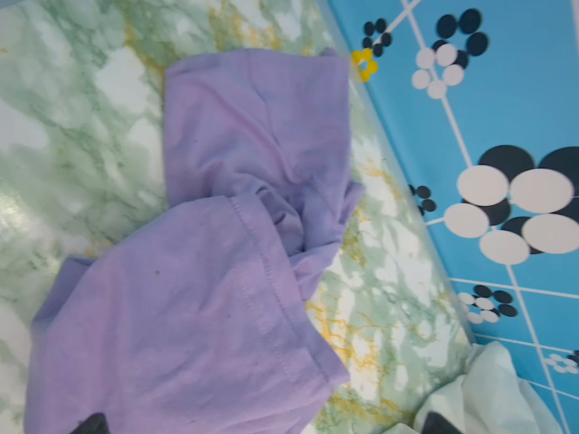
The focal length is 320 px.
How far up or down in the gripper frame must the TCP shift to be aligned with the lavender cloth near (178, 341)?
0.064 metres down

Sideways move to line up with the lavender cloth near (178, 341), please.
0.056 metres left

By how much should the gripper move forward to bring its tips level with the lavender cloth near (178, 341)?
approx. 0.106 metres

